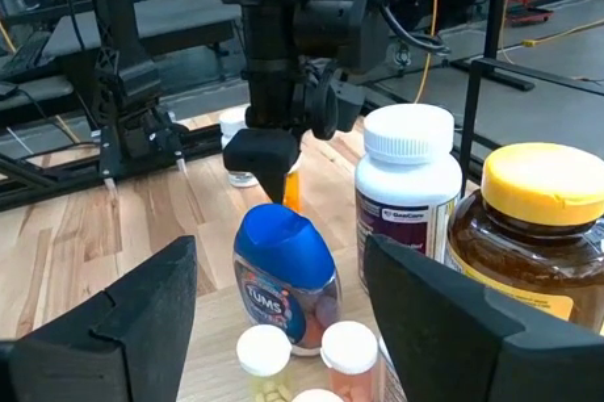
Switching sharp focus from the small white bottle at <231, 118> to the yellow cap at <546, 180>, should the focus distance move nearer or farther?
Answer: Nearer.
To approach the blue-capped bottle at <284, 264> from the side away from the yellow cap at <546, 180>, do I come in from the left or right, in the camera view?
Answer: Left.
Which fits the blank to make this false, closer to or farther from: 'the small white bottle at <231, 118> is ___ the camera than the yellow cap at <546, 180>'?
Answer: Closer to.
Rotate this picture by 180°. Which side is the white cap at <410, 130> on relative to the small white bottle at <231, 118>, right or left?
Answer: Left.
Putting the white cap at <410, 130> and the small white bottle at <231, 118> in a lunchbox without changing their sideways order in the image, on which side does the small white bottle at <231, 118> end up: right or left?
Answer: Left.
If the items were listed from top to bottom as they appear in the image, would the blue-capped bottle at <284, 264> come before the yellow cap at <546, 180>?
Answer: No.
